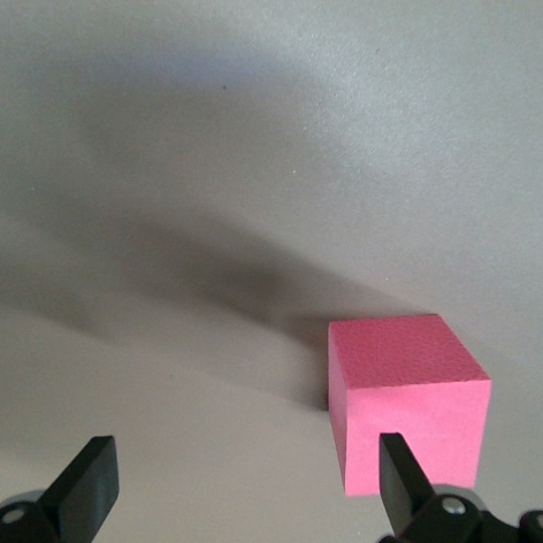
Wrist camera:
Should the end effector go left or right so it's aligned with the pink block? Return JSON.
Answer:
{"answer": "right"}
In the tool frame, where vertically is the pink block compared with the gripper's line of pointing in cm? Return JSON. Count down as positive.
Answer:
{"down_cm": -1.6}
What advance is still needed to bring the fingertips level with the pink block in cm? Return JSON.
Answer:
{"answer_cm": 2.2}
